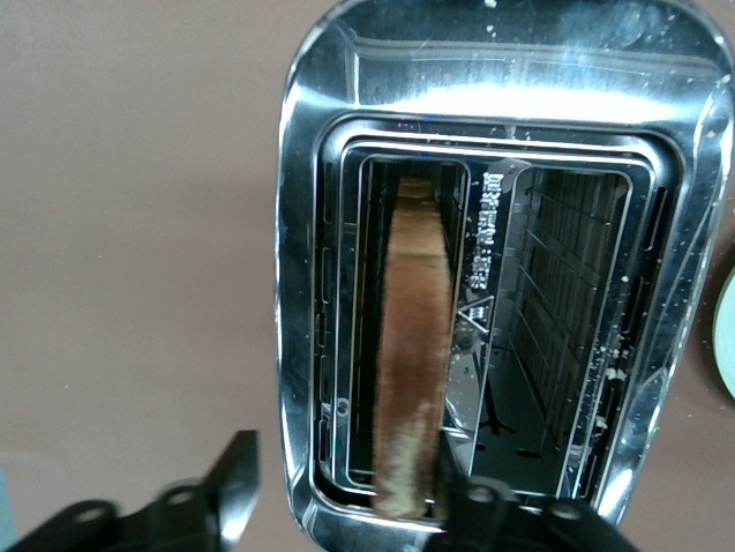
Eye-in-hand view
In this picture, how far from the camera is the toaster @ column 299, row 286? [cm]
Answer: 16.8
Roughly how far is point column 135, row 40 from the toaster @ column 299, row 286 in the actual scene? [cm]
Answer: 27.7
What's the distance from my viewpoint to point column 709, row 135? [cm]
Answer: 13.6
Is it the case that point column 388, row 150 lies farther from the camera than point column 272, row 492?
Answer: nope
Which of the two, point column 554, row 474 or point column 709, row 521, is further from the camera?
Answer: point column 709, row 521
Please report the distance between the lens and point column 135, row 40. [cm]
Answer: 32.6
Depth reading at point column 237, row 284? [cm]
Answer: 37.4
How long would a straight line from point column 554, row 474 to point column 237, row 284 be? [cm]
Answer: 27.6
